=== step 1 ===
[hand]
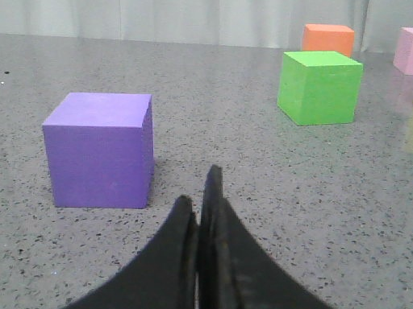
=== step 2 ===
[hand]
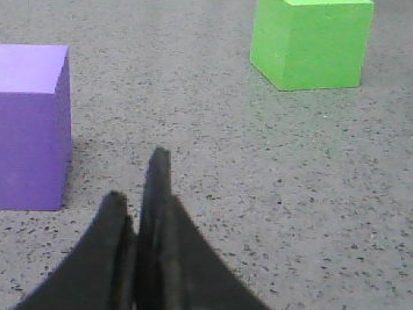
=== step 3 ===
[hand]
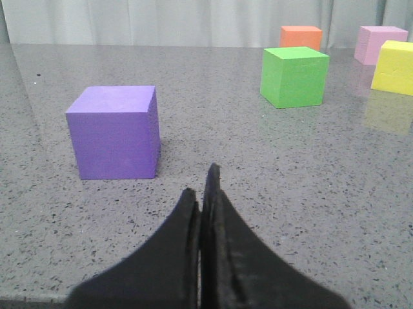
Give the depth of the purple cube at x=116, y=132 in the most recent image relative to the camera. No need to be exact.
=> 238 mm
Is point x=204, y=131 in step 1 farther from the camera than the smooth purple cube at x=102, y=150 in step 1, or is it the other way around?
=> point x=204, y=131 in step 1
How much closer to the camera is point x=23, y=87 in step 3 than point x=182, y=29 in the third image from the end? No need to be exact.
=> 262 mm
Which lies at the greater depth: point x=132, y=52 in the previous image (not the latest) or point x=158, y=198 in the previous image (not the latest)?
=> point x=132, y=52 in the previous image (not the latest)
